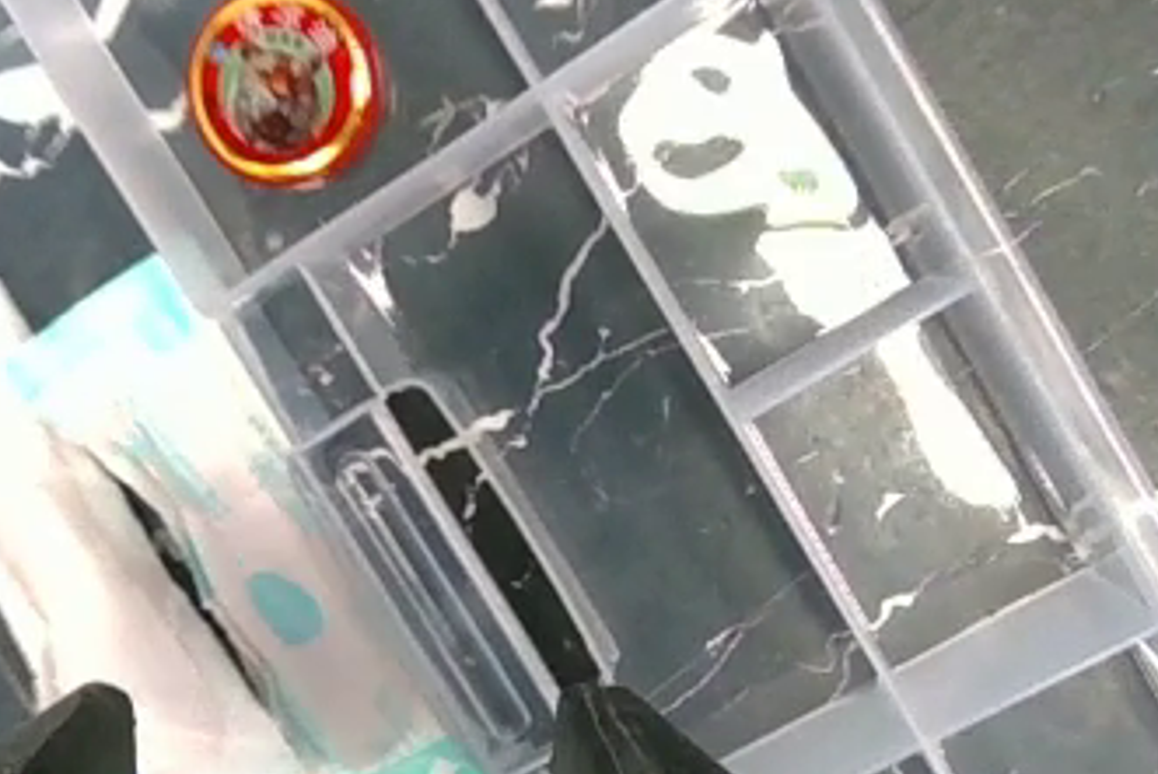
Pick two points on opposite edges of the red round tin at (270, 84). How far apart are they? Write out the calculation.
Physical span ≈ 2.6 cm
Edge pixels: (190, 84), (383, 84)
Apparent span = 383 - 190 = 193 px
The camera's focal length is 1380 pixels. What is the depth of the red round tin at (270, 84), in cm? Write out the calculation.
Depth = focal length * physical span / apparent span = 1380 * 2.6 / 193 = 18.6 cm
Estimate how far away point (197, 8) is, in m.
0.19
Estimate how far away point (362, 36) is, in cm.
17.8
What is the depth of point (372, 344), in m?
0.19
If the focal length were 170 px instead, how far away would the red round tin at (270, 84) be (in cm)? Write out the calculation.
Depth = focal length * physical span / apparent span = 170 * 2.6 / 193 = 2.3 cm
